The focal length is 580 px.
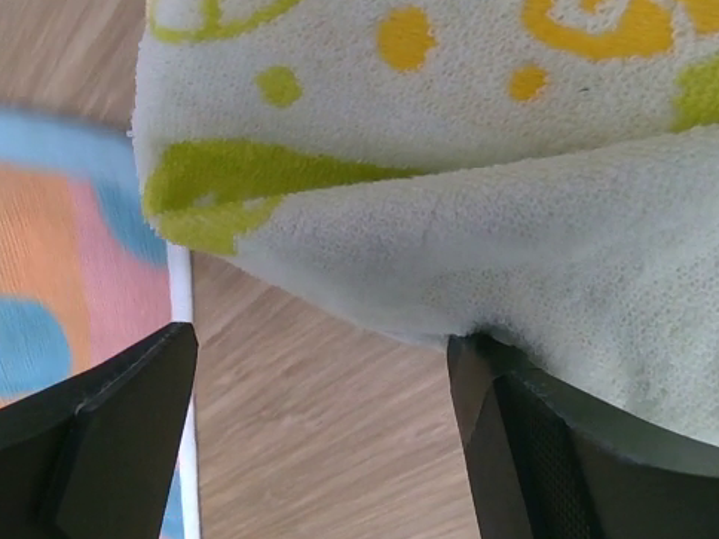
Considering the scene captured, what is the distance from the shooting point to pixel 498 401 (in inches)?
4.31

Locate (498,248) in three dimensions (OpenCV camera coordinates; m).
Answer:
(0.028, -0.004, 0.118)

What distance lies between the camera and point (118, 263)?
0.172 metres

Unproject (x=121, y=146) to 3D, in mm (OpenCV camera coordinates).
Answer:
(-63, -33, 151)

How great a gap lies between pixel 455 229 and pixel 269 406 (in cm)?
9.9

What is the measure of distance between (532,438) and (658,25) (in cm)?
7.4

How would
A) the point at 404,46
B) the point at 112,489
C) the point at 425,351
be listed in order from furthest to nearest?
the point at 425,351 > the point at 404,46 > the point at 112,489

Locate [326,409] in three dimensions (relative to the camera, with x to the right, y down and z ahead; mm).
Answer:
(-11, 43, 181)

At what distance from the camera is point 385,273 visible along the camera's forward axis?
12.5 cm

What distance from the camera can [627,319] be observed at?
0.120 meters

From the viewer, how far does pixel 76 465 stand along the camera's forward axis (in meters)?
0.078

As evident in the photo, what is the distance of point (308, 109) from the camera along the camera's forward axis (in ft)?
0.394

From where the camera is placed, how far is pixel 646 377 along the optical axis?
0.409 ft

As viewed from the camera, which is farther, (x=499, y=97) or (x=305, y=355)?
(x=305, y=355)

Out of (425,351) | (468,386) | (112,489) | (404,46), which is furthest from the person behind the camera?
(425,351)

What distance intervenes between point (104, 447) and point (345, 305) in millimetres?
64

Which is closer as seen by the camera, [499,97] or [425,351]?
[499,97]

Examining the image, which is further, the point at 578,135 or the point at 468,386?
the point at 468,386

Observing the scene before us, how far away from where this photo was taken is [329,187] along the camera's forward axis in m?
0.127

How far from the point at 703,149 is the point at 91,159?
0.472 feet

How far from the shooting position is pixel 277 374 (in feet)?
0.587

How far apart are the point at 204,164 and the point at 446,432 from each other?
0.104 meters

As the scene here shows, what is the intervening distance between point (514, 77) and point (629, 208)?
0.032 meters
